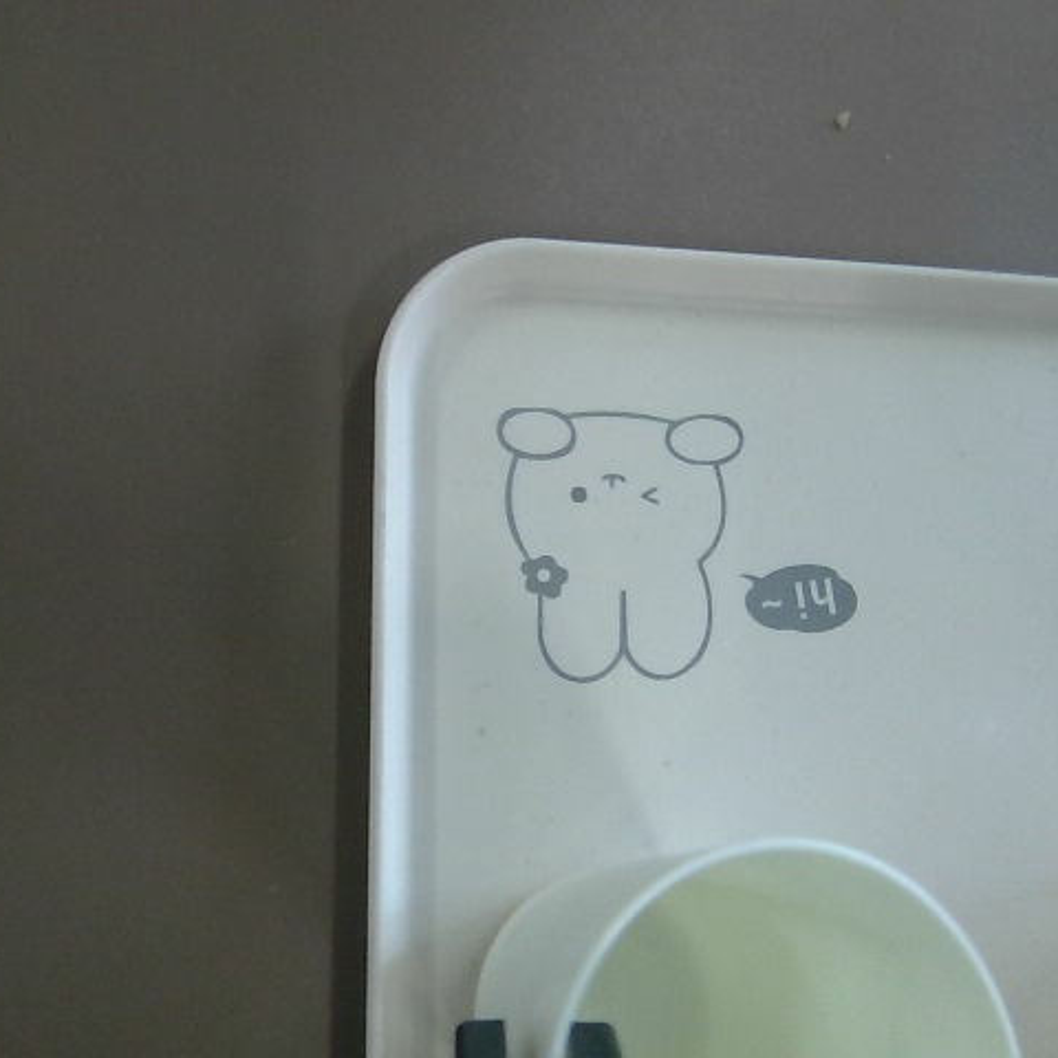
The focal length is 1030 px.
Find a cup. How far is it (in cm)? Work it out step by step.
Location: (699, 970)
Endpoints: (490, 948), (973, 948)
Span in pixels = 973 - 490 = 483 px
Real span: about 9.5 cm
Distance from the camera = focal length * real span / span in pixels = 1030 * 9.5 / 483 = 20.3 cm
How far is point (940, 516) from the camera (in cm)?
25.4
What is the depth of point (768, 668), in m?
0.242
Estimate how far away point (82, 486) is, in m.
0.219
